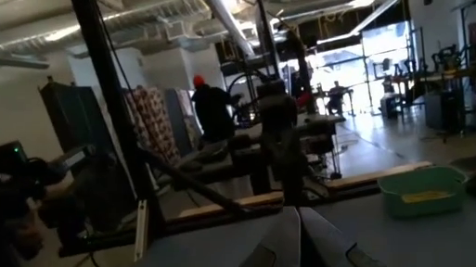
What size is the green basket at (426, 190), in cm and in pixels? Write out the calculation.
Real size ≈ 15.2 cm
Edges: (384, 199), (466, 184)
Size in pixels = √((466 - 384)² + (199 - 184)²) = 83 px
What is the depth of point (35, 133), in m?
3.666
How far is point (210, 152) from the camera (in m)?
1.334
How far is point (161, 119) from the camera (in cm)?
489.0
